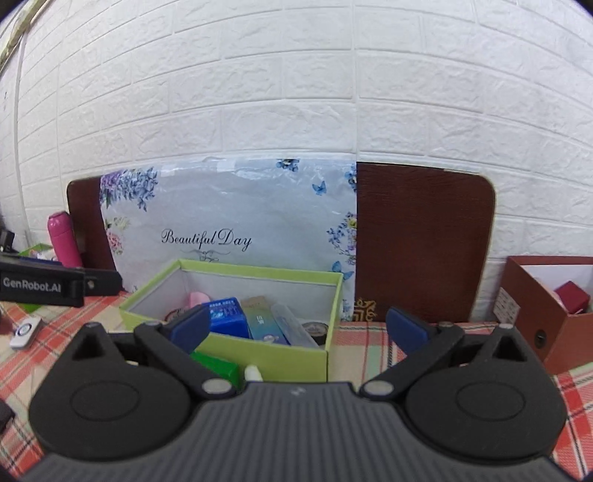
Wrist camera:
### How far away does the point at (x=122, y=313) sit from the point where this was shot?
11.8 inches

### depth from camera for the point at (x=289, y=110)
14.2 inches

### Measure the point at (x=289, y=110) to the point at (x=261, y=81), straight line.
2.5 inches

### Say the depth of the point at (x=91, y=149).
17.5 inches

